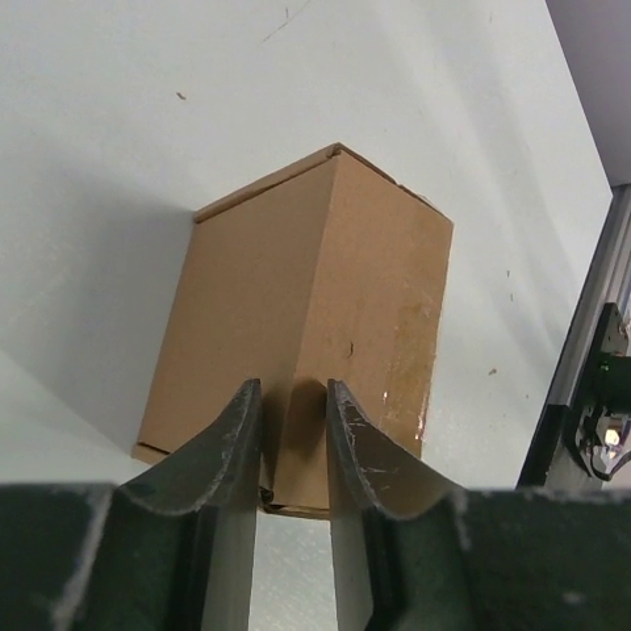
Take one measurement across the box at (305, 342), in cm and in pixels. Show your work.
True span ≈ 10.6 cm
Edges: (262, 508), (355, 153)
Apparent span = √((355 - 262)² + (508 - 153)²) = 367 px
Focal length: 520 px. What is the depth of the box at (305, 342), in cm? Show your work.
Distance = focal length × true span / apparent span = 520 × 10.6 / 367 = 15.0 cm
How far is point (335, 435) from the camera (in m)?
0.104
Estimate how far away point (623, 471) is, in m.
0.580
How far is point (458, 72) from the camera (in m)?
0.404
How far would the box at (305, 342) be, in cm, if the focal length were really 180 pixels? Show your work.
Distance = focal length × true span / apparent span = 180 × 10.6 / 367 = 5.2 cm
